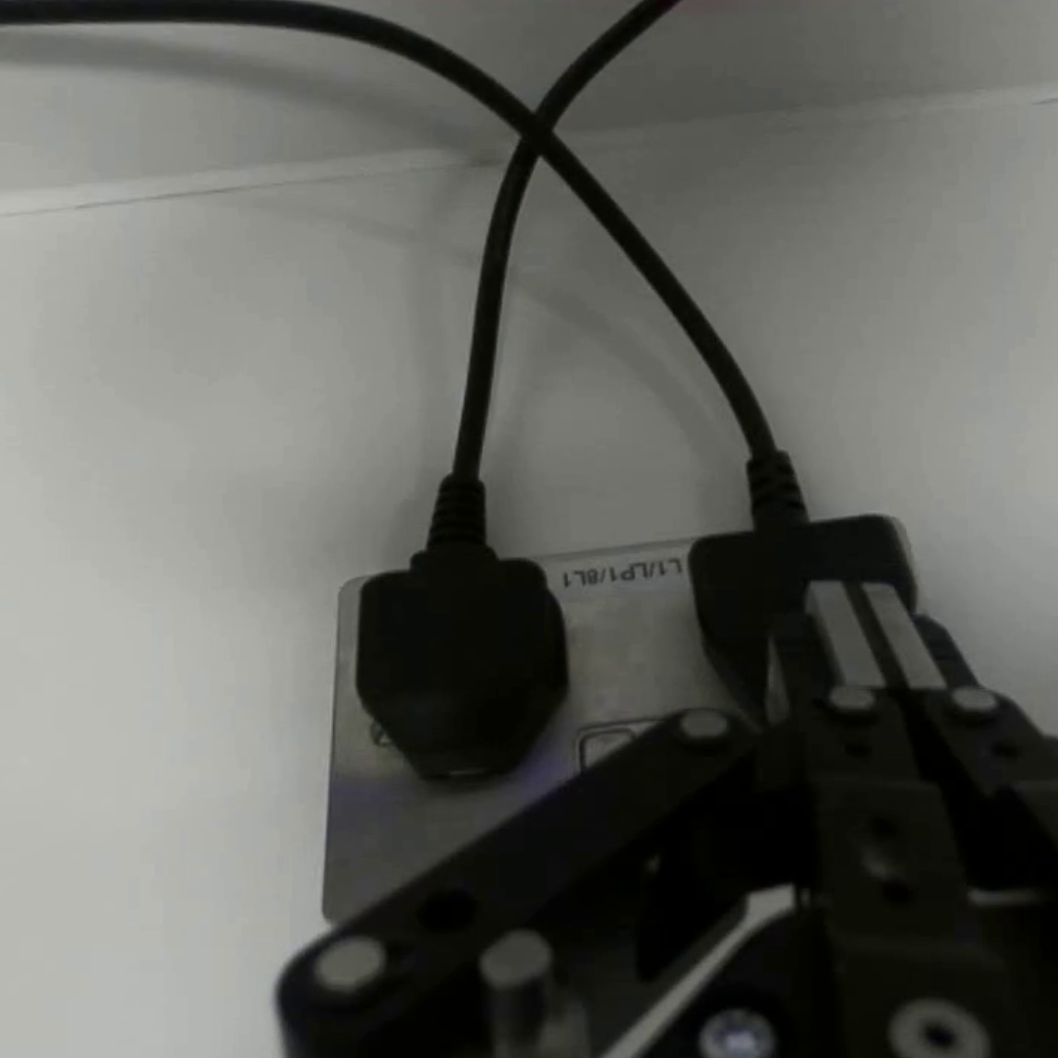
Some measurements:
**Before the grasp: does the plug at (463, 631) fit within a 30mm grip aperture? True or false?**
false

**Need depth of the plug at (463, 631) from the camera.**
around 9.1in

